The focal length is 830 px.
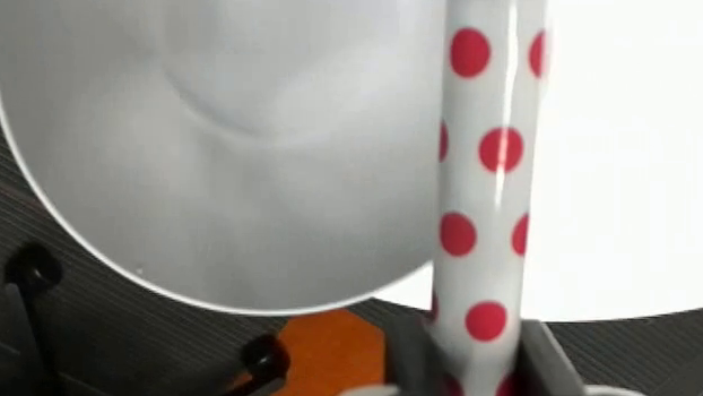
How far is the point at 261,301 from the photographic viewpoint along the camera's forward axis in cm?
29.7

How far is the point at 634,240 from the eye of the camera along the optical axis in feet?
1.298

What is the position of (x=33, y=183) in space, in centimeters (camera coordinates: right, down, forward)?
(-10.2, -0.4, 26.3)

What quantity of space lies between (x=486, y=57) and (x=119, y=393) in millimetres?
1292

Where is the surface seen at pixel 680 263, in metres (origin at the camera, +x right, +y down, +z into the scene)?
(0.157, 0.032, 0.404)

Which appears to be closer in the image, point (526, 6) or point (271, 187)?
point (526, 6)

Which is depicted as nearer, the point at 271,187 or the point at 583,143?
the point at 271,187

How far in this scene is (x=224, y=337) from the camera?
129.3 centimetres

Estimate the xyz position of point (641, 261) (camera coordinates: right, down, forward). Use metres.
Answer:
(0.138, 0.031, 0.401)

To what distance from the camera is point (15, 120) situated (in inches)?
9.87

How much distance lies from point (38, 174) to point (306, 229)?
10.3 cm

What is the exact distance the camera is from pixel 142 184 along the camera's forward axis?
0.997 ft

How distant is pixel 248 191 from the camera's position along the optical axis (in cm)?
32.8

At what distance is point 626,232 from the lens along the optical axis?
1.290 feet

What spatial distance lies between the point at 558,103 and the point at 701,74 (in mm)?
60

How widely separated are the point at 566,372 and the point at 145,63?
218mm

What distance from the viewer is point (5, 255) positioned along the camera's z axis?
3.865ft

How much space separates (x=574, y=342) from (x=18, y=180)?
35.35 inches

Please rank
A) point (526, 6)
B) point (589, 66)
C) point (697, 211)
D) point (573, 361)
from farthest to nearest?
point (573, 361) → point (697, 211) → point (589, 66) → point (526, 6)

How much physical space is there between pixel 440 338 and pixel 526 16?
57 millimetres

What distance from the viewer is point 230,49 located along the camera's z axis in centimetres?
31.9

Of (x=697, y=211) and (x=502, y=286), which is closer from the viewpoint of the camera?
(x=502, y=286)

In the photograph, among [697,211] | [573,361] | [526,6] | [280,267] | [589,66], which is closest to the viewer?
[526,6]
